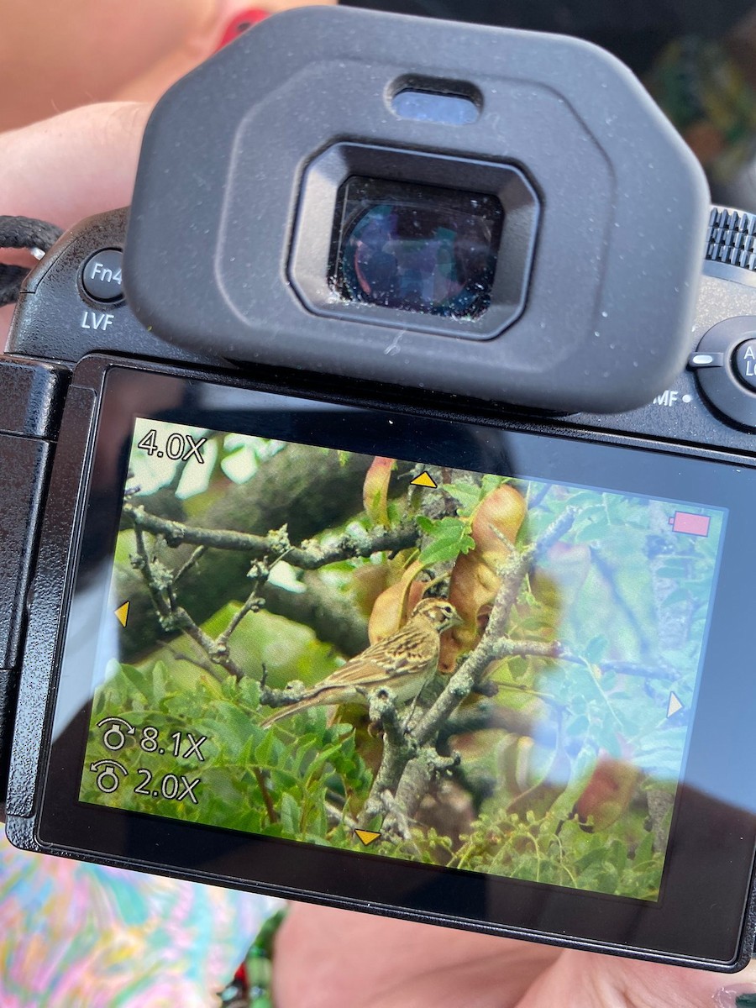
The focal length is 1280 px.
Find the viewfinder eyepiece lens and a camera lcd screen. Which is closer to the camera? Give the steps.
Viewfinder eyepiece lens: pixel (417, 247), depth ≈ 11.9 cm
Camera lcd screen: pixel (412, 655), depth ≈ 14.1 cm
Compare the depths: 11.9 < 14.1
Closer to the camera: viewfinder eyepiece lens
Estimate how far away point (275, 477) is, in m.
0.14
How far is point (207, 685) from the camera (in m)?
0.14
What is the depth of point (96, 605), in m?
0.14
